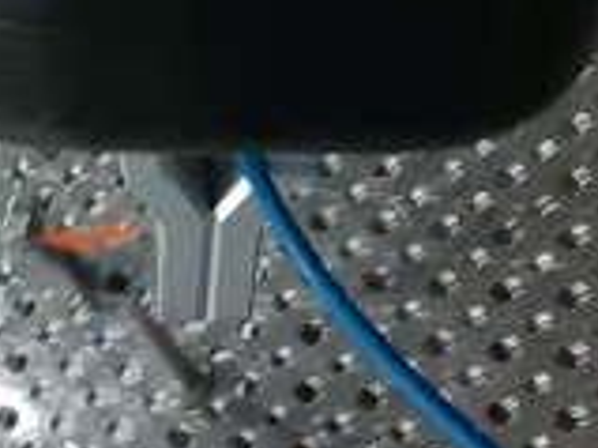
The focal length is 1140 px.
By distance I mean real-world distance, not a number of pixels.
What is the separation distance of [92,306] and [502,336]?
0.134 meters

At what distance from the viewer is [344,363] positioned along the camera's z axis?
0.380 meters

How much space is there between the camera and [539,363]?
1.234ft

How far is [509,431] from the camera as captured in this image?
1.213 ft

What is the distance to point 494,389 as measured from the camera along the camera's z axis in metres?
0.374

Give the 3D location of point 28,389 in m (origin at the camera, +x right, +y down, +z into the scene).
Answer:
(-0.091, 0.056, 0.377)

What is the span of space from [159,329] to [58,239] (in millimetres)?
48

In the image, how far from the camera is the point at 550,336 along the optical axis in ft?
1.242

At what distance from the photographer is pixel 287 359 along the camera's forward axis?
37.9 centimetres

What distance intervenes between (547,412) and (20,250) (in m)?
0.180

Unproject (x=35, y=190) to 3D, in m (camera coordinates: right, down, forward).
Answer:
(-0.092, -0.012, 0.395)

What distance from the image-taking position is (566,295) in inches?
15.25

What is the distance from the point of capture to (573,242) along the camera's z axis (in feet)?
1.277

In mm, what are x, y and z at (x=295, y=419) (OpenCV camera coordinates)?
(-1, 63, 373)

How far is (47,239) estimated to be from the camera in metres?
0.389
